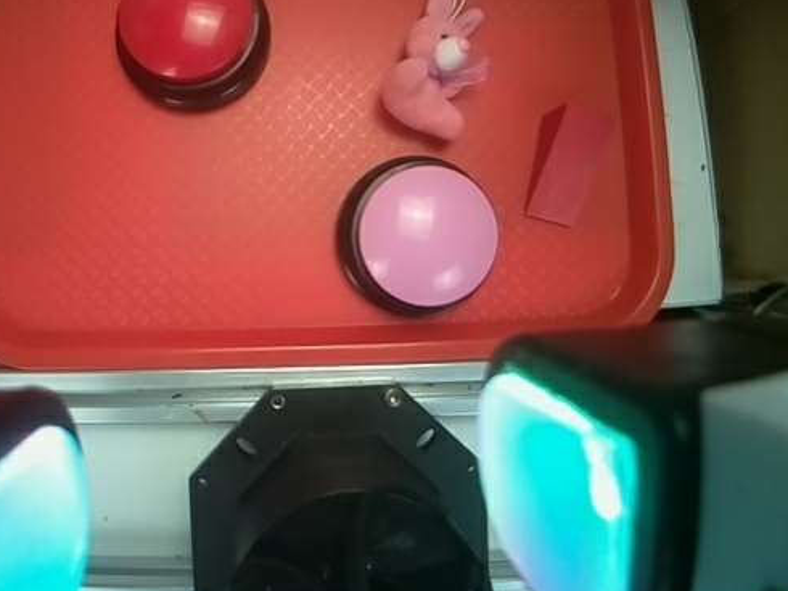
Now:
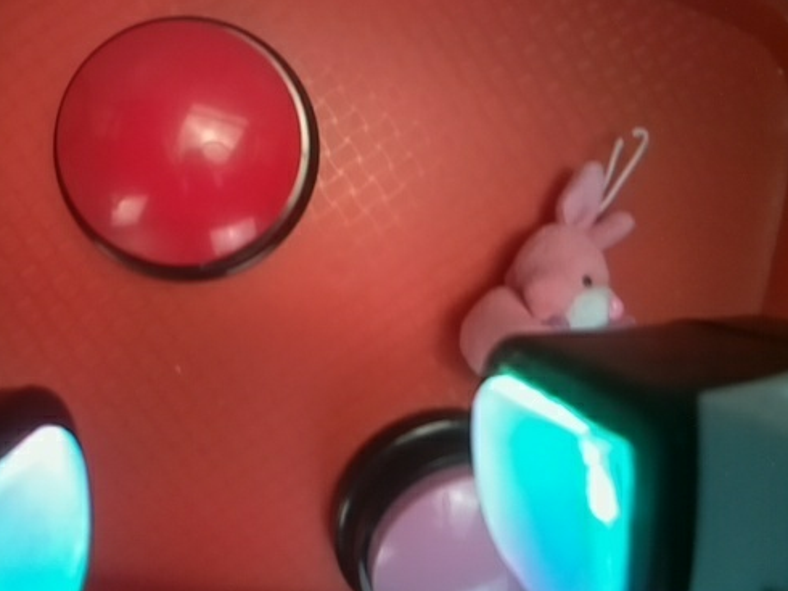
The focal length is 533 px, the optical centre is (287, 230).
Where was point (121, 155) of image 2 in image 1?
[154, 27]
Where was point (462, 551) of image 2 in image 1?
[412, 220]
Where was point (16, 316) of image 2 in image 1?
[112, 155]
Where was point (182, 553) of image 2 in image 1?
[241, 289]
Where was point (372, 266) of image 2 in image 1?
[319, 80]
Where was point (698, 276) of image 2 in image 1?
[549, 42]
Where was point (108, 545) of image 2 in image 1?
[192, 292]
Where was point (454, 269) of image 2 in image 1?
[373, 71]
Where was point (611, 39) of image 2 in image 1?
out of view
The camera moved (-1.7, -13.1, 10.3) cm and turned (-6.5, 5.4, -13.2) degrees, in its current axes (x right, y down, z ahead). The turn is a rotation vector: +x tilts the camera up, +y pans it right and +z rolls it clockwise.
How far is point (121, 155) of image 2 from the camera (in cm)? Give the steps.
Same point in image 1: (154, 27)
Lens distortion: small
With the camera's turn undone = (154, 27) rotated by (6.5, -5.4, 13.2) degrees = (152, -85)
Shift in y = -85 - 155 = -240 px
Pixels from centre = -85 - 230 = -315 px
Depth = (focal length × move down - pixels from centre × move ahead) / shift = (533 × (-13.1) - (-315) × 10.3) / (-240) = (-6982.3 - (-3244.5)) / (-240) = -3737.8 / (-240) = 15.6 cm
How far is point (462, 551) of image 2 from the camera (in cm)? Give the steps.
Same point in image 1: (412, 220)
Lens distortion: too large to triangulate
Depth by eye ≈ 17.1 cm
